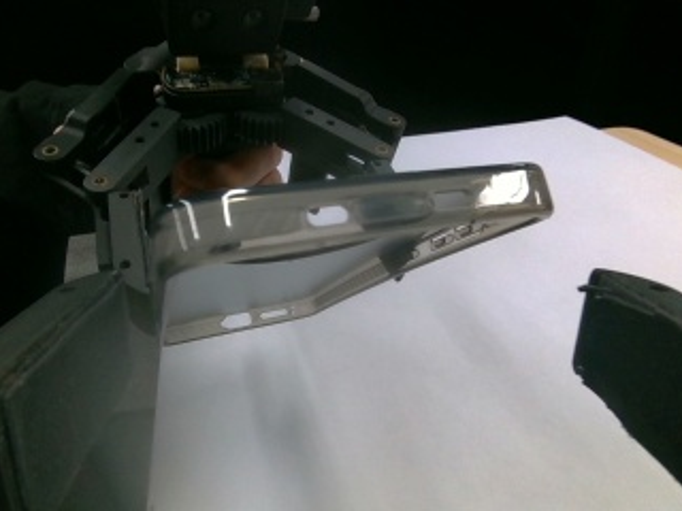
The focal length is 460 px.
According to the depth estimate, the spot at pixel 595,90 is 1.179 m from the camera.
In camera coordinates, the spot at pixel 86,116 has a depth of 0.151 m.
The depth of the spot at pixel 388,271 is 0.169 m.
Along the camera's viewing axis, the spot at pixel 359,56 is 0.864 m out.
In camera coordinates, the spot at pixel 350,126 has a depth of 0.183 m.
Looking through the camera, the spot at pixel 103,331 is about 0.073 m away.
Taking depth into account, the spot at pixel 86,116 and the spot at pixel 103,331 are 0.109 m apart.
